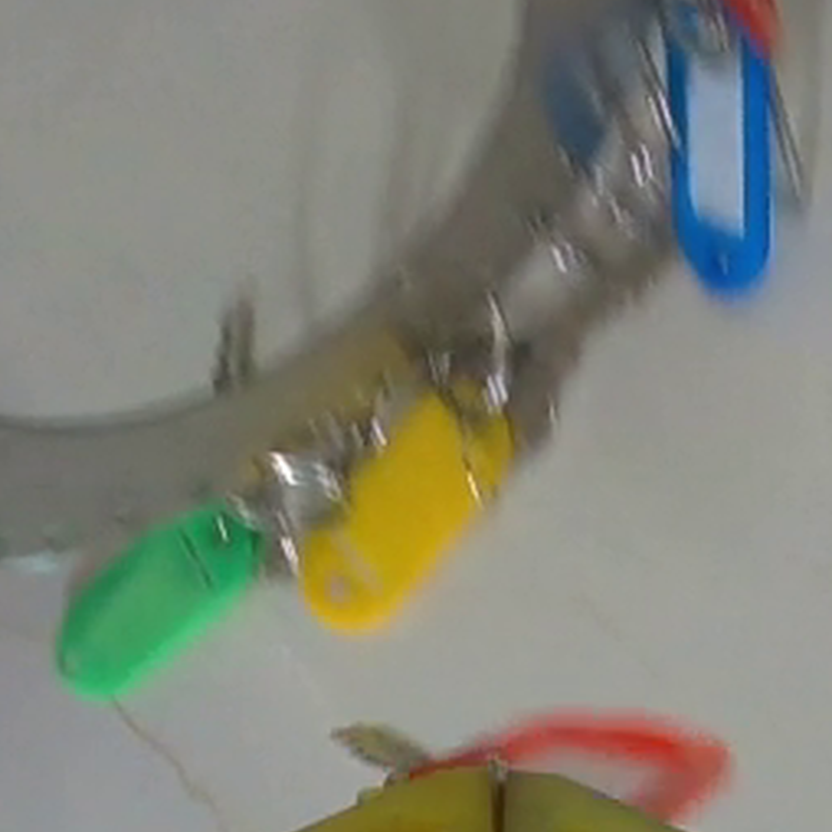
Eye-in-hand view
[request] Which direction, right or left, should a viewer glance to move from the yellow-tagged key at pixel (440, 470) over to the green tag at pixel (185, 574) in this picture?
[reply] left
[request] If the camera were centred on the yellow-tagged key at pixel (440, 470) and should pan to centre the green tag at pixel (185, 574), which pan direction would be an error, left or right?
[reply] right
